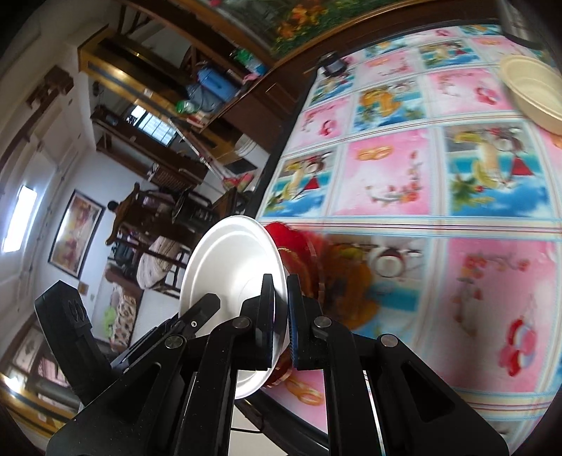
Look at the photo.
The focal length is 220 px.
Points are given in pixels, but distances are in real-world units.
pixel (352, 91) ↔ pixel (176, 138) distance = 4.785 m
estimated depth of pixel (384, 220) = 0.211 m
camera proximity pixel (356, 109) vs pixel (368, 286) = pixel (368, 286)
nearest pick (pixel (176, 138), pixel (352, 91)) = pixel (352, 91)
